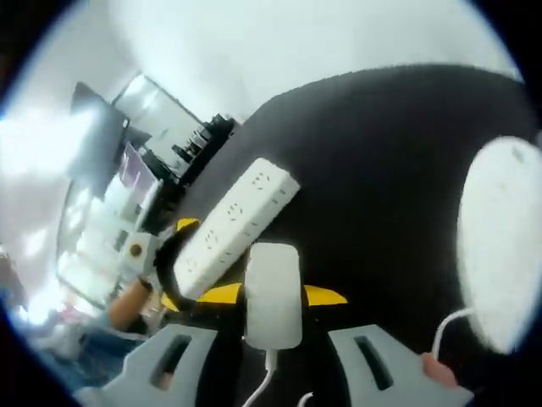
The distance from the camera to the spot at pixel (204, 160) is 126 cm.
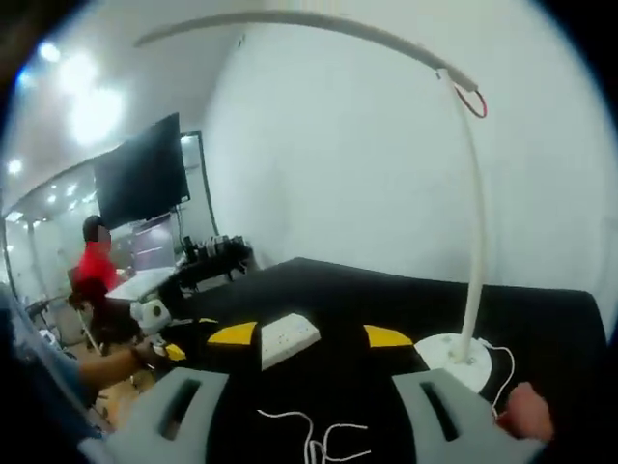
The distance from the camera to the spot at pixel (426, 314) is 35 cm.
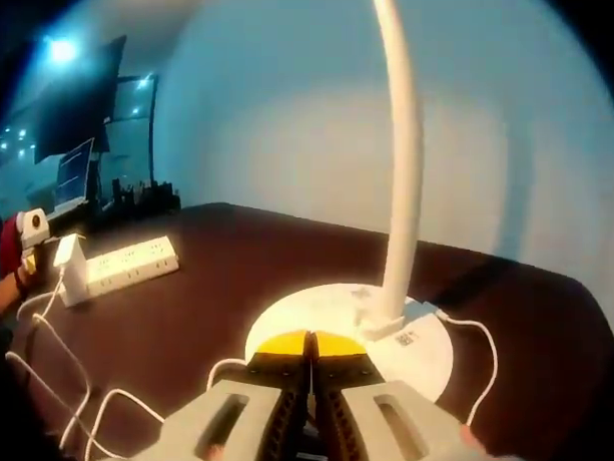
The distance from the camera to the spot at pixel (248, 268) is 27 cm.
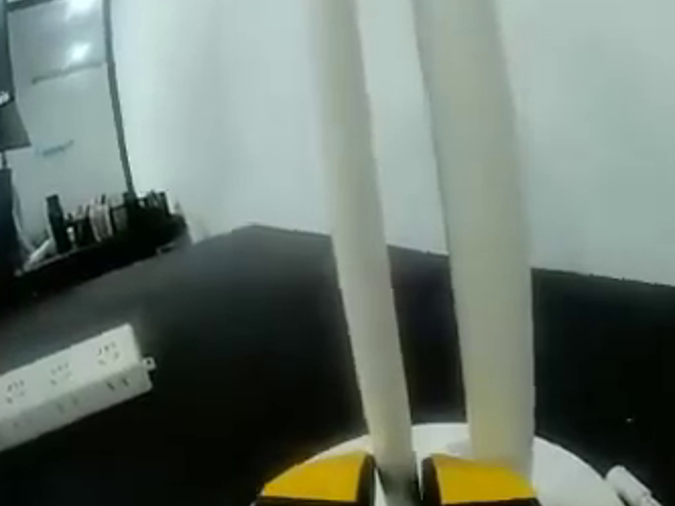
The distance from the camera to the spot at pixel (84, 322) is 50 cm.
